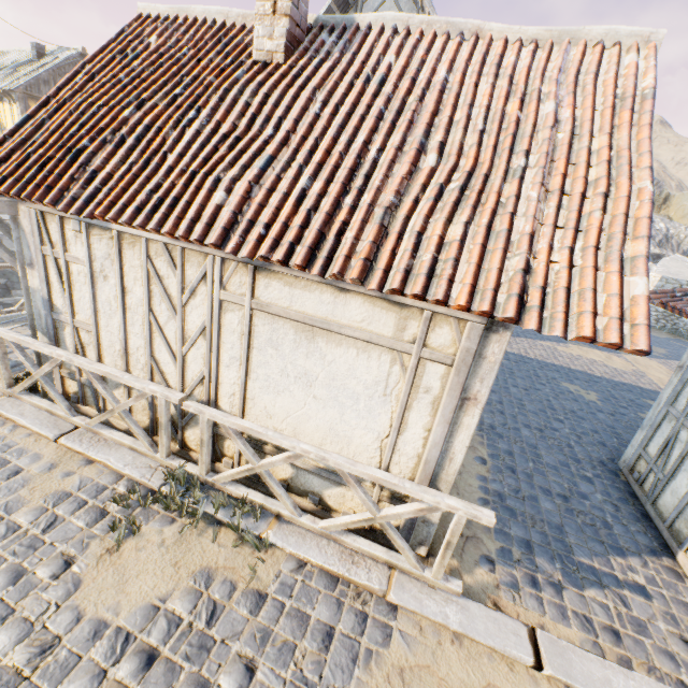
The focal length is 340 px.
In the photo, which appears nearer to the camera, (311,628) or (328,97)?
(311,628)

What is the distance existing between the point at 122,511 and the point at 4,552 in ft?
3.10

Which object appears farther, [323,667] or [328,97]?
[328,97]

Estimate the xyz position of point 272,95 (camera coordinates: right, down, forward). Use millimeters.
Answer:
(-931, -3241, 4480)

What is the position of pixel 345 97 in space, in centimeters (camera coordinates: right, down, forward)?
(2, -308, 429)

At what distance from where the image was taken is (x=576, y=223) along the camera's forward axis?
10.1ft

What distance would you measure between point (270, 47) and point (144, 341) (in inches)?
170

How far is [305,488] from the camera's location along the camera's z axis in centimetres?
421

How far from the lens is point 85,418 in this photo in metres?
4.80

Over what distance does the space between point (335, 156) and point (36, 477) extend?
507 cm

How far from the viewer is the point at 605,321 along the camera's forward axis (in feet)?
8.69

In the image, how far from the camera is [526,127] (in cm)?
367

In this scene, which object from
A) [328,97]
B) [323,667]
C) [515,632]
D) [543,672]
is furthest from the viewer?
[328,97]

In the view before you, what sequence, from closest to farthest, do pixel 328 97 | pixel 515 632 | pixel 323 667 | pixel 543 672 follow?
pixel 323 667 → pixel 543 672 → pixel 515 632 → pixel 328 97

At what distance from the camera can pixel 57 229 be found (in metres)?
4.18

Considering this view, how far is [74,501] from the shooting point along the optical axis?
12.7ft

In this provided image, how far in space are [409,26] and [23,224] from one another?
227 inches

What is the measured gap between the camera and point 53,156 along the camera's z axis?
432cm

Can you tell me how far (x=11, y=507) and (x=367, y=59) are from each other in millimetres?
6812

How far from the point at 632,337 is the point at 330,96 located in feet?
13.9

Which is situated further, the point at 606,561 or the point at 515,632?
the point at 606,561

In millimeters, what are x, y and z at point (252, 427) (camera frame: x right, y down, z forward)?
(-1004, 910, 3758)

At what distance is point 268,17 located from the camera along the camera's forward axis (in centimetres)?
462
